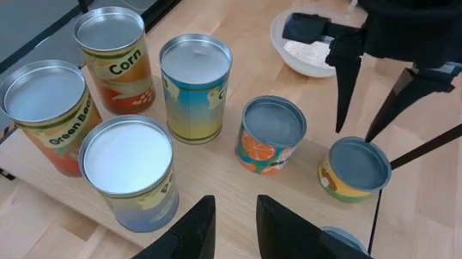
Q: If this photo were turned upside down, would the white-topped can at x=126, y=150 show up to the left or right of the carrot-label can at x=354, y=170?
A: right
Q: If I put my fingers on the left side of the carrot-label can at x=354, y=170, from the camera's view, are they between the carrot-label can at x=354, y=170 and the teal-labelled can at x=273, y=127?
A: yes
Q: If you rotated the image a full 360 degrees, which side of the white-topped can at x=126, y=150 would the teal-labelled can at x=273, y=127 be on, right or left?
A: right
